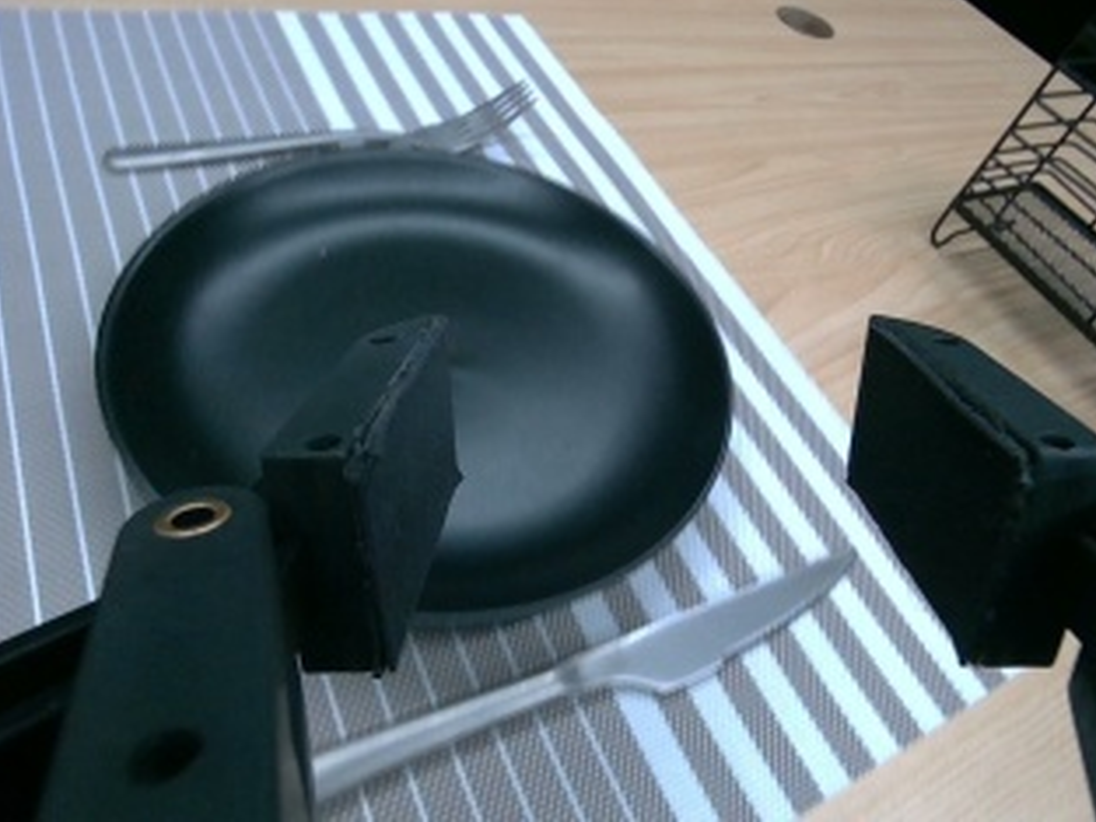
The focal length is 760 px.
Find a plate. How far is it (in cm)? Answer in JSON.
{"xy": [348, 243], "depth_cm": 30.6}
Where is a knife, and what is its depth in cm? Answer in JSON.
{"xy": [656, 659], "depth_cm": 23.6}
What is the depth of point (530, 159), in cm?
38.8
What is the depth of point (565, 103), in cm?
43.0
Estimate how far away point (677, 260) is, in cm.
36.8
